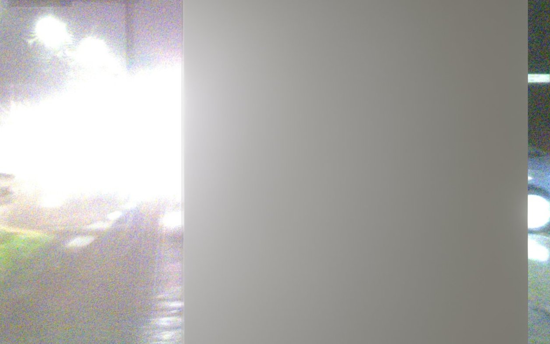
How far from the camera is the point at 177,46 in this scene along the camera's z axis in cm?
4215

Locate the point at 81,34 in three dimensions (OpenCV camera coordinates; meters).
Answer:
(-5.39, -3.81, 41.82)

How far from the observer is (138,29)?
138 ft

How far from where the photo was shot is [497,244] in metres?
19.6

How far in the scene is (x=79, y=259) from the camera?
17.5 m

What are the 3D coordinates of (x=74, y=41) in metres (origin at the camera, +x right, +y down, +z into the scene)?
(-5.59, -3.64, 41.87)

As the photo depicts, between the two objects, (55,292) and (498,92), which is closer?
(55,292)

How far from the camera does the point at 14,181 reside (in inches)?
732

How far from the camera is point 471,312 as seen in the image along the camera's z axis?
13.0 m

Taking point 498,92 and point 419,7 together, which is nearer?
point 498,92

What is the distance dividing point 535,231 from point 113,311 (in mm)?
9758

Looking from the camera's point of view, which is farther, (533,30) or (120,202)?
(533,30)

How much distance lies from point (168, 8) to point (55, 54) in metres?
3.39

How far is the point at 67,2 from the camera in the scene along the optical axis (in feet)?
149

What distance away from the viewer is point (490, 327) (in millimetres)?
11940

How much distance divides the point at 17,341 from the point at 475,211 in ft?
37.2

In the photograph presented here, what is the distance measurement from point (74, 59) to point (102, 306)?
29.5 meters

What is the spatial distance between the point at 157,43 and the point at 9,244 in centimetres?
2550

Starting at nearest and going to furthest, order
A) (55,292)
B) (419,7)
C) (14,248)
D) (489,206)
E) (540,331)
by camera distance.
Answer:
(540,331)
(55,292)
(14,248)
(489,206)
(419,7)

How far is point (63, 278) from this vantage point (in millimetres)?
15607

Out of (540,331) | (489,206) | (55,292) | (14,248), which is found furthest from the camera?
(489,206)

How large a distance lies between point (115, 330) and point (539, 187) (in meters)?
10.6

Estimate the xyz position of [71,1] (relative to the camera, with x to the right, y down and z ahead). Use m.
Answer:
(-6.18, -5.14, 45.40)
